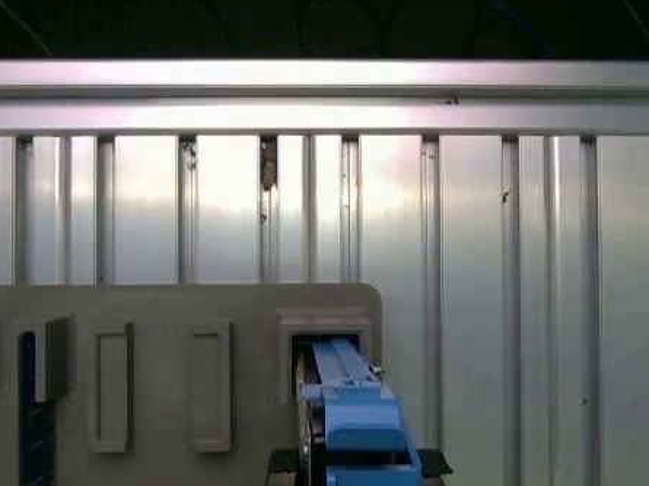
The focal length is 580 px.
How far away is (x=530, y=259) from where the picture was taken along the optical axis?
288mm

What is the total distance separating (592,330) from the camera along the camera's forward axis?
29.2 centimetres

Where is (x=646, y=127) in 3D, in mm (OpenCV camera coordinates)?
(162, -58, 290)

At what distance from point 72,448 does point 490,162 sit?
244mm

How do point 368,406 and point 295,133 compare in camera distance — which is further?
point 295,133

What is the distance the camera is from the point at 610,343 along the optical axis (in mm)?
288

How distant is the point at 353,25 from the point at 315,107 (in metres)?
0.91

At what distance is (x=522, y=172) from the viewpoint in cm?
28.9

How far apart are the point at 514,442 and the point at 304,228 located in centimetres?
14.9

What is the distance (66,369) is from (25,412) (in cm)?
2.6

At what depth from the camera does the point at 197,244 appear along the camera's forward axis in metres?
0.28

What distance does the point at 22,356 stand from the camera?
0.800 ft

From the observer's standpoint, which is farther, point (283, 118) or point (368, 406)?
point (283, 118)

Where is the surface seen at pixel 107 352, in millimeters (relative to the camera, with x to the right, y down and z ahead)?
(-99, 50, 263)

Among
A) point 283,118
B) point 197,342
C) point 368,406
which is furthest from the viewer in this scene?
point 283,118

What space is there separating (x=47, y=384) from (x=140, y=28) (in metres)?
1.01

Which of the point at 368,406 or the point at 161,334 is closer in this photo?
the point at 368,406

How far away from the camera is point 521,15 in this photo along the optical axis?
1.14m

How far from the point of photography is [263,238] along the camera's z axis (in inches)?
11.25

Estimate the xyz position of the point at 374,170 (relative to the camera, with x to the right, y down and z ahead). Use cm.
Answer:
(2.4, -3.6, 28.7)

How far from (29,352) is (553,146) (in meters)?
0.26

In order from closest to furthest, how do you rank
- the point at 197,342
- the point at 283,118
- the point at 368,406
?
the point at 368,406 → the point at 197,342 → the point at 283,118

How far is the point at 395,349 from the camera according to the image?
0.28 metres
